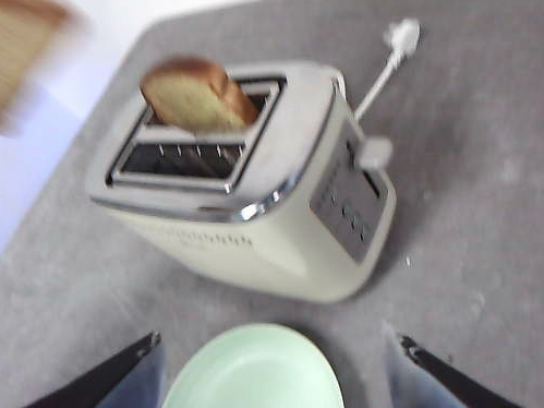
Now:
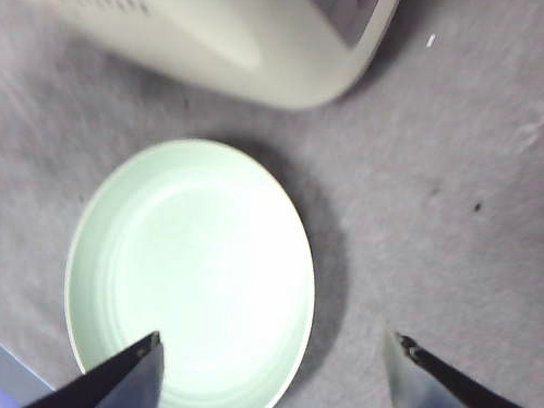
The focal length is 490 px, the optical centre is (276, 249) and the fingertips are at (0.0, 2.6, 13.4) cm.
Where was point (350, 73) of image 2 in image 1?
[359, 279]
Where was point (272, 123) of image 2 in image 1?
[310, 313]
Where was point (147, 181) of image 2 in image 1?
[223, 356]
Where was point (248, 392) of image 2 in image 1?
out of view
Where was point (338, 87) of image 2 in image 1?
[353, 287]
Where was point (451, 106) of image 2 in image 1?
[425, 297]
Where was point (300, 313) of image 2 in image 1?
out of view
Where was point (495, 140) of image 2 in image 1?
[455, 316]
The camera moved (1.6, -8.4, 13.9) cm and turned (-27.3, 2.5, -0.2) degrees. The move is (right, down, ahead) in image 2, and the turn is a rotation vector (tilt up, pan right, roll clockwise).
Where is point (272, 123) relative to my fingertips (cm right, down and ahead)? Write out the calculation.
Same point in image 1: (310, 313)
Lens distortion: small
Corrected for the turn = (310, 313) rotated by (27.3, -2.5, 0.2) degrees = (290, 72)
Shift in y = 72 - 123 = -51 px
Pixels from centre = 72 - 249 = -177 px
Depth = (focal length * move down - pixels from centre * move ahead) / shift = (490 * (-8.4) - (-177) * 13.9) / (-51) = (-4116 - (-2460.3)) / (-51) = -1655.7 / (-51) = 32.5 cm
Right of the camera = (x - centre x) * depth / focal length = (272 - 276) * 32.5 / 490 = -0.3 cm
Down from the camera = (y - centre y) * depth / focal length = (123 - 249) * 32.5 / 490 = -8.4 cm
Offset = (right, down, depth) - fingertips = (-0.3, -8.4, 32.5) - (0.0, 2.6, 13.4) = (-0.3, -11.0, 19.1) cm
If I closed now, would that point be between the fingertips? no
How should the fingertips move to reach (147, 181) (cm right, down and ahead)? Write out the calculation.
Same point in image 1: (223, 356)
Lens distortion: small
Corrected for the turn = (223, 356) rotated by (27.3, -2.5, 0.2) degrees = (200, 118)
Shift in y = 118 - 181 = -63 px
Pixels from centre = 118 - 249 = -131 px
Depth = (focal length * move down - pixels from centre * move ahead) / shift = (490 * (-8.4) - (-131) * 13.9) / (-63) = (-4116 - (-1820.9)) / (-63) = -2295.1 / (-63) = 36.4 cm
Right of the camera = (x - centre x) * depth / focal length = (147 - 276) * 36.4 / 490 = -9.6 cm
Down from the camera = (y - centre y) * depth / focal length = (181 - 249) * 36.4 / 490 = -5.1 cm
Offset = (right, down, depth) - fingertips = (-9.6, -5.1, 36.4) - (0.0, 2.6, 13.4) = (-9.6, -7.7, 23.0) cm
If I closed now, would that point be between the fingertips? no
